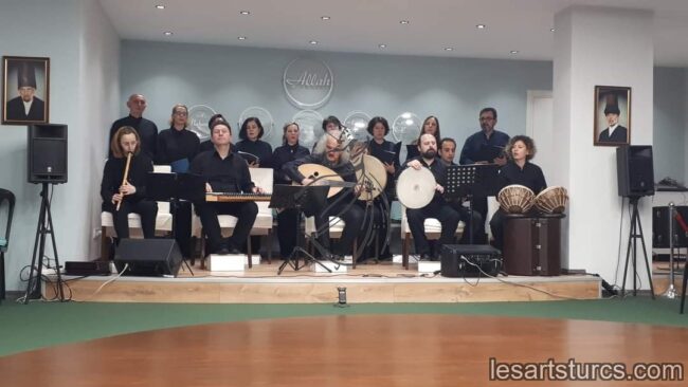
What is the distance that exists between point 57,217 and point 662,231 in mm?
6811

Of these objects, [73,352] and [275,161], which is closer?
[73,352]

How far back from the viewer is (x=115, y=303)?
5.80 m

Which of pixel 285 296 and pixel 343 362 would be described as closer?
pixel 343 362

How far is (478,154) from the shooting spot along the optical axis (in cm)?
873

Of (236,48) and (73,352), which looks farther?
(236,48)

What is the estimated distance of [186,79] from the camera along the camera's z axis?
9.34 metres

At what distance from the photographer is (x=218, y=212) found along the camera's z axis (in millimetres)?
6855

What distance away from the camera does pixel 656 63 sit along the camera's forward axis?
412 inches

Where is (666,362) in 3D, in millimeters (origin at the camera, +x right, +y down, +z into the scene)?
(742, 389, 1593)

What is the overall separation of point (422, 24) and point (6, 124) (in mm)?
4585

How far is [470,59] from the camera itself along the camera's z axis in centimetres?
1003

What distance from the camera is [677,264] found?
845cm

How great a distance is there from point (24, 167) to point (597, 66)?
223 inches

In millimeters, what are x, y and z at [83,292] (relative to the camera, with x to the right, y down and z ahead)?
(-2241, 850, 5941)

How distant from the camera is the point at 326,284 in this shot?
5.99 metres

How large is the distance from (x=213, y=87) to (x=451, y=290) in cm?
482

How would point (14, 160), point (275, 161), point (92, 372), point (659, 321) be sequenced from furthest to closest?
point (275, 161) → point (14, 160) → point (659, 321) → point (92, 372)

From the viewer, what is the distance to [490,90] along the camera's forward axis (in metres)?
10.1

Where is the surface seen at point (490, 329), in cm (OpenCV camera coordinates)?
(42, 39, 200)

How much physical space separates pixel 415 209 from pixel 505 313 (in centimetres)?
183

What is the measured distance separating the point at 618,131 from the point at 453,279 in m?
2.48

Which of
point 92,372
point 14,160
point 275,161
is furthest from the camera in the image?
point 275,161
